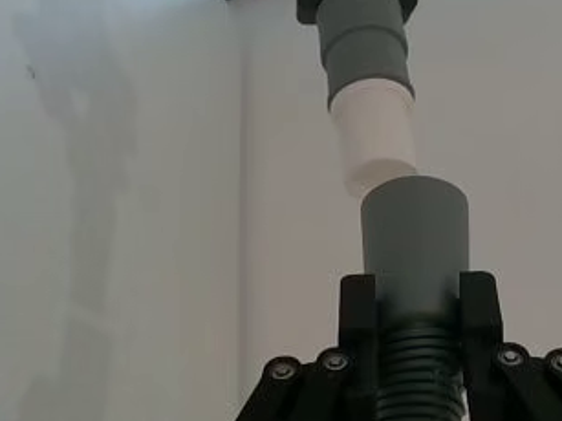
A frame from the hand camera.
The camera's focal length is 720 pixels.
Of the spot at (119, 83) and the spot at (403, 405), the more distant from the viewpoint is the spot at (119, 83).
The spot at (486, 398) and the spot at (174, 174) sit about 14 in from each other.
From the look of it, the spot at (202, 304) is 18 in from the camera.
Relative to the camera, the spot at (486, 398) sits at a depth of 6 in.
The spot at (451, 205) has a depth from the camera of 7 in.
The estimated depth of the spot at (471, 379) from the camera is 6 in.
